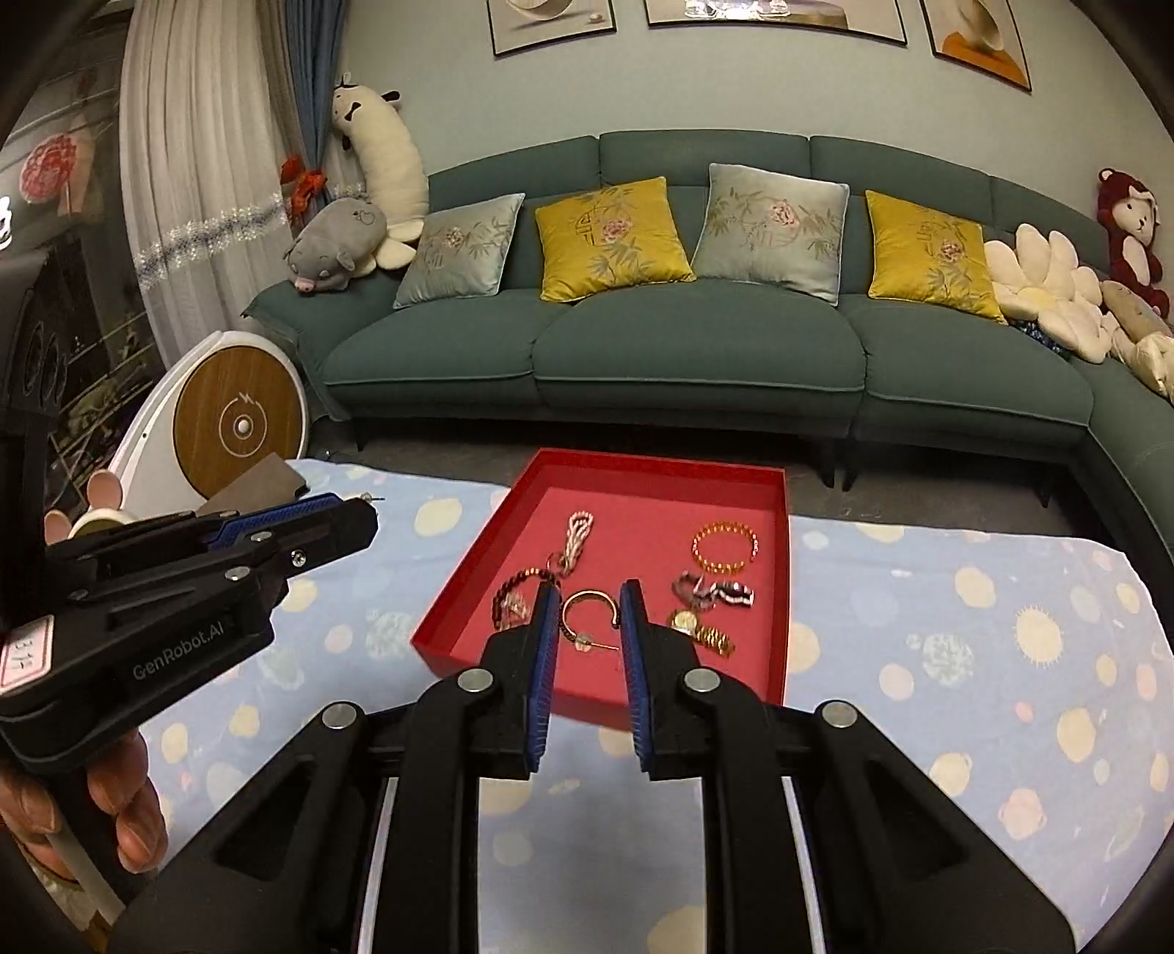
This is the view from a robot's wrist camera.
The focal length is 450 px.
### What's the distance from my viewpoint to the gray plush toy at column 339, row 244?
around 1089mm

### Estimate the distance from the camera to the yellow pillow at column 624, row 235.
around 1112mm

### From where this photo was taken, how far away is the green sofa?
around 844mm

